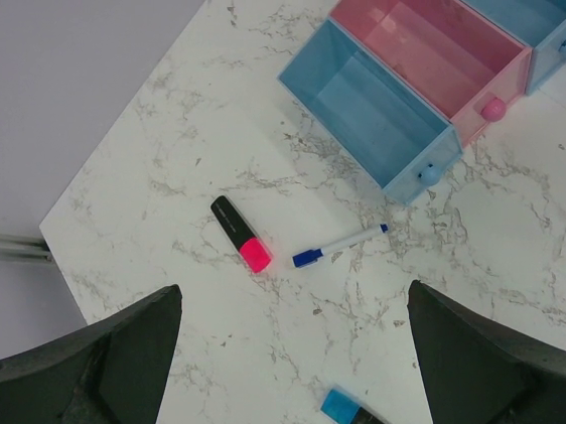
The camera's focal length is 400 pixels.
[request] I need the pink highlighter at <242, 234> lined up with the gripper without moving the gripper. Should I move it left or right, as it appears in the image?
[A] right
[B] left
[reply] A
[request] To put the pink highlighter at <242, 234> where the pen at <339, 245> is, should it go right or left in the photo?
[A] left
[B] right
[reply] B
[request] would the gripper's fingertips end up short of the pen at <339, 245> after going 40 centimetres forward?
[A] No
[B] Yes
[reply] A
